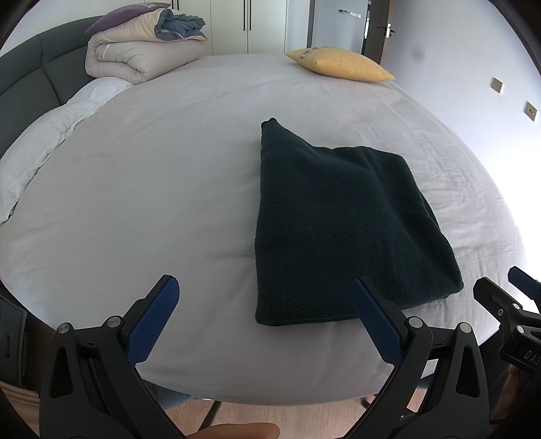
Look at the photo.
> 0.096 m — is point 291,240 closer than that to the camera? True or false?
false
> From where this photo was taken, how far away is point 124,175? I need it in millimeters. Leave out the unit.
378
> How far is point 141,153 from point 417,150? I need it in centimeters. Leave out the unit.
77.7
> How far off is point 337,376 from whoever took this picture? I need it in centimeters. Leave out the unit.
16.9
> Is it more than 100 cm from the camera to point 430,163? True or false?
false
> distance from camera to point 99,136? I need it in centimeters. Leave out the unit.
51.1
